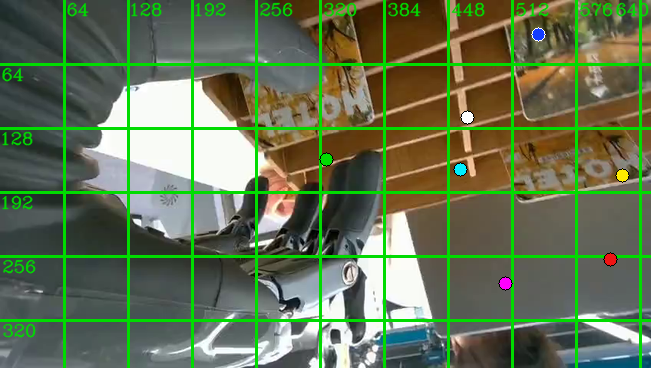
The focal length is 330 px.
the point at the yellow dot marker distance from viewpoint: 0.152 m
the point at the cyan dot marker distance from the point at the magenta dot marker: 0.131 m
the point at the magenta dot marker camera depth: 0.280 m
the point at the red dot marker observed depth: 0.268 m
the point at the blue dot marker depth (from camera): 0.137 m
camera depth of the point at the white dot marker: 0.169 m
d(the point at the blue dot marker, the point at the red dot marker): 0.231 m
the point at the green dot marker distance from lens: 0.191 m
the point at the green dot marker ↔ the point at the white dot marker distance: 0.078 m
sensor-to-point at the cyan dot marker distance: 0.216 m
